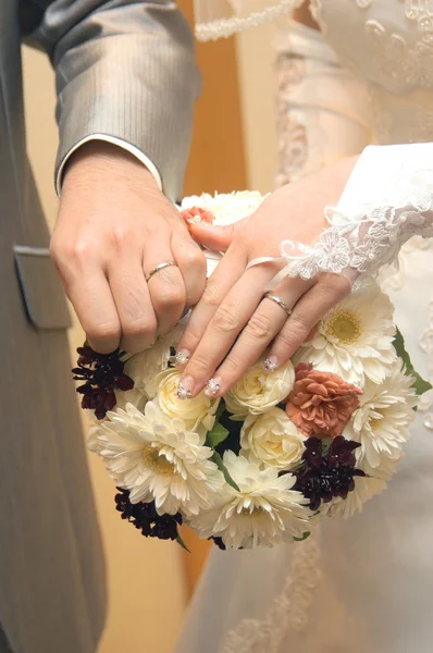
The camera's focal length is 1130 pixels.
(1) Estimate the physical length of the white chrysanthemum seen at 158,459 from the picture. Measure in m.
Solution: About 0.095m
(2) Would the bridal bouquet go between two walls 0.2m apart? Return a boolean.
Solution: False
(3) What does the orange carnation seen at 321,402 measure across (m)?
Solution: About 0.047m
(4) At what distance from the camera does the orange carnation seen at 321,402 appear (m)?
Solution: About 0.797m
